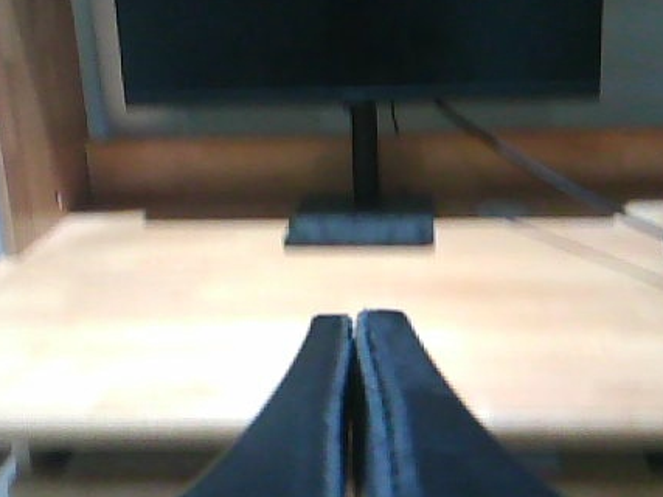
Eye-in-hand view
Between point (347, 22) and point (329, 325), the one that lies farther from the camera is point (347, 22).
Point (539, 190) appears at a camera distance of 1.013 m.
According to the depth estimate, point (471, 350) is 0.639 m from the camera.
